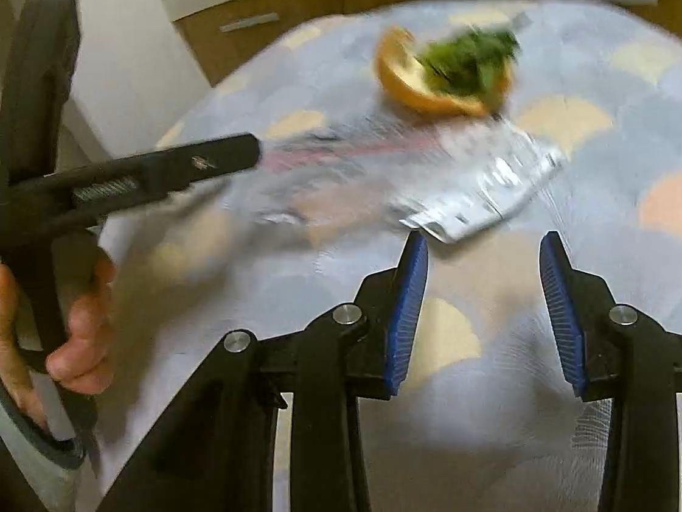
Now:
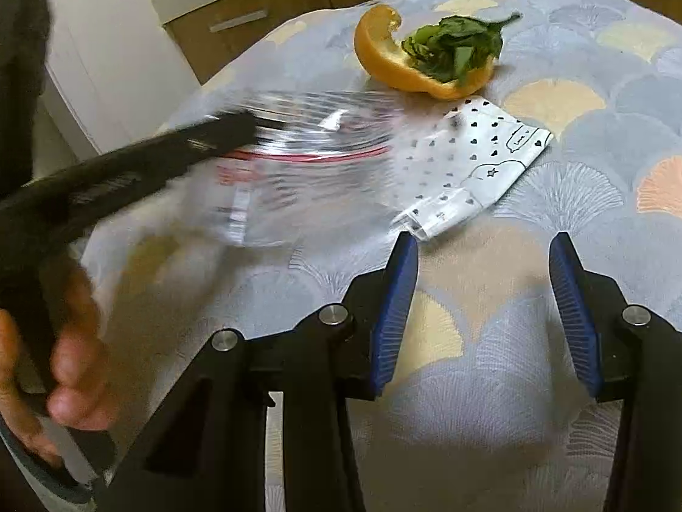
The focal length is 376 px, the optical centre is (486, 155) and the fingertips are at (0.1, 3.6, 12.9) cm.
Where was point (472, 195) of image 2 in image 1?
[484, 206]
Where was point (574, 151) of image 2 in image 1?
[582, 167]
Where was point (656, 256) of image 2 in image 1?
[655, 268]
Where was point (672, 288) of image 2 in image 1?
[668, 298]
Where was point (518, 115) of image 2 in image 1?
[530, 131]
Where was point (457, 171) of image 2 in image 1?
[470, 182]
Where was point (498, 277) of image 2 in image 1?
[512, 285]
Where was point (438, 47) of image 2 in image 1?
[456, 66]
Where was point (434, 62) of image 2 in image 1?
[449, 78]
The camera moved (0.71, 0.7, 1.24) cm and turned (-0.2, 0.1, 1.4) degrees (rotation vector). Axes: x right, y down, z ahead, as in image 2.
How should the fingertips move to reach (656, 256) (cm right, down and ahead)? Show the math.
Same point in image 1: (655, 268)
Lens distortion: too large to triangulate
Estimated depth ≈ 14.0 cm
Right of the camera ≈ 7.0 cm
Down from the camera ≈ 4.2 cm
From the fingertips = (right, down, depth) − fingertips = (7.0, 4.2, 14.0) − (0.1, 3.6, 12.9) = (6.9, 0.6, 1.1) cm
Between the fingers? no
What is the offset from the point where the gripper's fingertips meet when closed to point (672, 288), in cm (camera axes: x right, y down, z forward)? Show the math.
Same point in image 1: (668, 298)
Lens distortion: too large to triangulate
Estimated depth ≈ 12.9 cm
Right of the camera ≈ 7.4 cm
Down from the camera ≈ 5.3 cm
From the fingertips = (right, down, depth) − fingertips = (7.4, 5.3, 12.9) − (0.1, 3.6, 12.9) = (7.3, 1.7, 0.0) cm
Between the fingers? no
